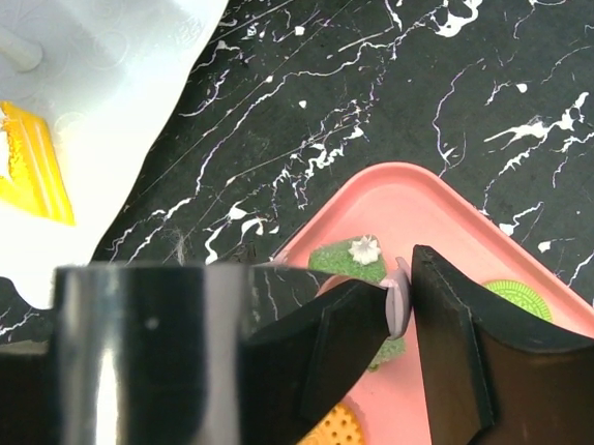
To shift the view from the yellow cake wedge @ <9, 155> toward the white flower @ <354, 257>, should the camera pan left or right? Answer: Right
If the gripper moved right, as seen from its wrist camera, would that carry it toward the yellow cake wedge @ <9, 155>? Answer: No
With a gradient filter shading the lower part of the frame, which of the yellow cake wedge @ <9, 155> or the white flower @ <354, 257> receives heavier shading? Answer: The white flower
